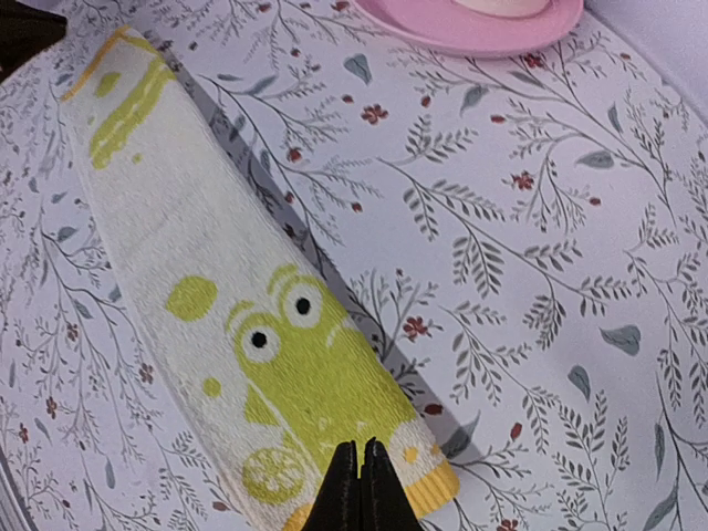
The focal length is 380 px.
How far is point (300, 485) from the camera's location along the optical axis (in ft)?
0.62

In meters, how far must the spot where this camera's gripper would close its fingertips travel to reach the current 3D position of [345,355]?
0.10

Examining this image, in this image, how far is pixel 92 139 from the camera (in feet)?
0.91

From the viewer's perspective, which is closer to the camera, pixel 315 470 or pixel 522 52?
pixel 315 470

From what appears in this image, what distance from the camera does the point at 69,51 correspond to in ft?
1.11

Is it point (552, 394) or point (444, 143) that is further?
point (444, 143)

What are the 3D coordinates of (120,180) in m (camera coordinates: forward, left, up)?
(0.258, 0.190, 0.066)

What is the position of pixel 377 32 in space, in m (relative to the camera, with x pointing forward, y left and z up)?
(0.259, -0.017, 0.181)

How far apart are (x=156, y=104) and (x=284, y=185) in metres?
0.15

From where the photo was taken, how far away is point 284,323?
21.3cm

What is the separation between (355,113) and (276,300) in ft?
0.44

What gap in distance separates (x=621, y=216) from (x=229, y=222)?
25.2 cm

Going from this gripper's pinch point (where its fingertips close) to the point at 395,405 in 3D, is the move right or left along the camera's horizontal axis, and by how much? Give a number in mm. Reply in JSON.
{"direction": "right", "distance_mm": 19}

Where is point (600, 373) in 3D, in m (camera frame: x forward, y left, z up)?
(0.184, -0.144, -0.065)

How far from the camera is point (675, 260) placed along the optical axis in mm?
189

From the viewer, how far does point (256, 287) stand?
0.22 metres

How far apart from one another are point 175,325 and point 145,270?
0.05m

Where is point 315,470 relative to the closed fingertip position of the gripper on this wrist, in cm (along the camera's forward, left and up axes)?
(9.6, 2.4, -6.5)

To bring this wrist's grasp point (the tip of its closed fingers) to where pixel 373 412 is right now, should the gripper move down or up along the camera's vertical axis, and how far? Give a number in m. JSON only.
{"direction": "down", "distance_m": 0.025}

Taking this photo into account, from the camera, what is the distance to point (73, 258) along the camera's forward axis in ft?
0.84

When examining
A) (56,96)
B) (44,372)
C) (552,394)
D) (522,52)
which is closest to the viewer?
(552,394)

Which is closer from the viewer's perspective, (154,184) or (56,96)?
(154,184)

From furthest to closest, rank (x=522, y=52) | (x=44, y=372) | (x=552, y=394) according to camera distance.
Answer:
(x=44, y=372), (x=522, y=52), (x=552, y=394)

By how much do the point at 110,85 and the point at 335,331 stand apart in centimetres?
32.5

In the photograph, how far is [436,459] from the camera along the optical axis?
169mm

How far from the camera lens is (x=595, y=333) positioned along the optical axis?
190 mm

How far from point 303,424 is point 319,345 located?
1.81 inches
